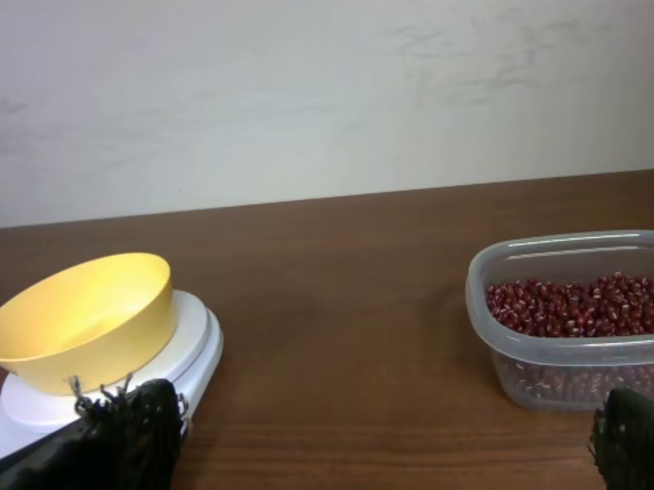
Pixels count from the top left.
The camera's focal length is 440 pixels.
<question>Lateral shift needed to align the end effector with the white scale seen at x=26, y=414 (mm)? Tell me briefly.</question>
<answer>For the white scale seen at x=26, y=414: 242 millimetres left.</answer>
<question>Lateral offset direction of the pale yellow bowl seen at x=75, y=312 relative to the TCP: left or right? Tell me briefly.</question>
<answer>Left.</answer>
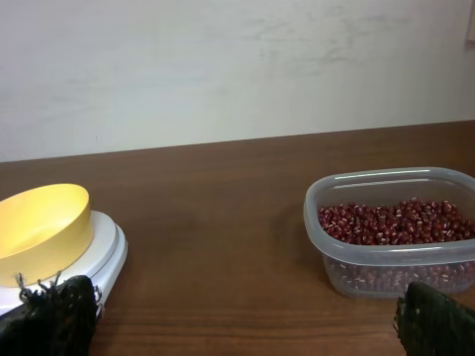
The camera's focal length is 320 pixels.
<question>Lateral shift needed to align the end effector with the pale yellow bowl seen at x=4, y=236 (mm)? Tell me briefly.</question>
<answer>For the pale yellow bowl seen at x=4, y=236: 263 millimetres left.</answer>
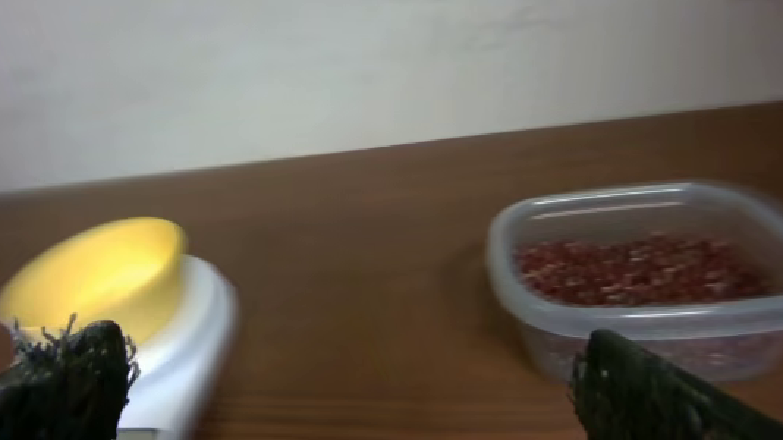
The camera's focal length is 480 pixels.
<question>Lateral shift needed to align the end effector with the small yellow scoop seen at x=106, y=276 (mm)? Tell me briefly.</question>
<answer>For the small yellow scoop seen at x=106, y=276: 205 millimetres left.</answer>
